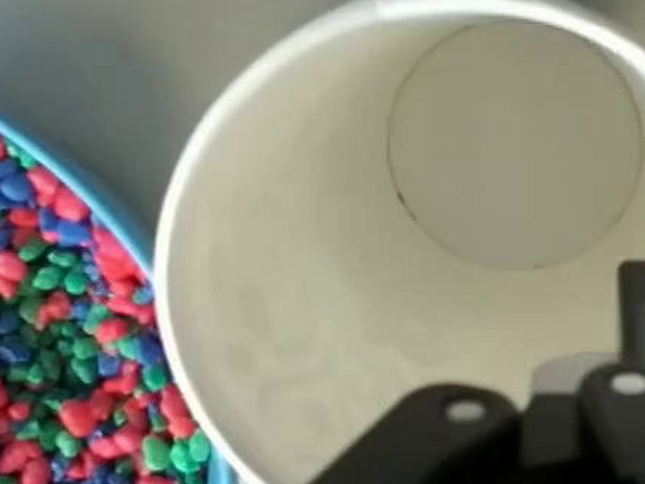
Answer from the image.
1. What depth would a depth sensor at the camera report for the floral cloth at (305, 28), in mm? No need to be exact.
No floral cloth visible
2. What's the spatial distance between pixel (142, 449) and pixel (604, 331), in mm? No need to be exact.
107
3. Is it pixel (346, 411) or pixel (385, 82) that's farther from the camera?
pixel (385, 82)
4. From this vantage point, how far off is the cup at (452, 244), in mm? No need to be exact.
266
